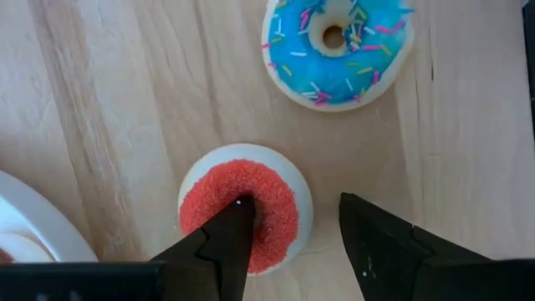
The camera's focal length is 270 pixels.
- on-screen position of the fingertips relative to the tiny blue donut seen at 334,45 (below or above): Below.
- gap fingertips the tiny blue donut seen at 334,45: 0.060 m.
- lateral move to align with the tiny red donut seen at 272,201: Left by 0.009 m.
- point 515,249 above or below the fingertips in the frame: Below.
